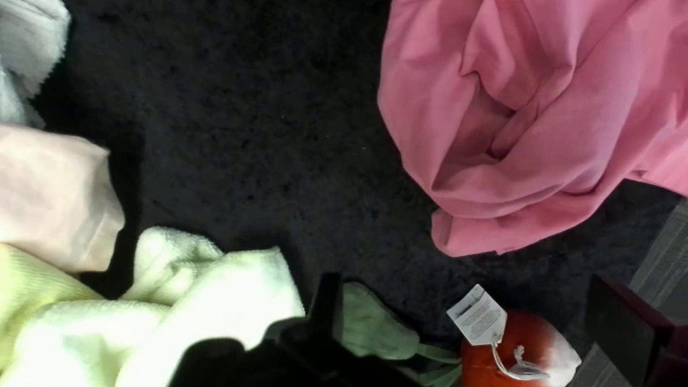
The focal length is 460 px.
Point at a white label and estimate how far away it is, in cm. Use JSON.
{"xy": [476, 315], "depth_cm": 32.8}
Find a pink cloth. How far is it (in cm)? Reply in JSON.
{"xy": [554, 97], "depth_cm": 24.5}
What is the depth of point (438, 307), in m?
0.360
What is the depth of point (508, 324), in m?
0.312
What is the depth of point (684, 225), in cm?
137.4
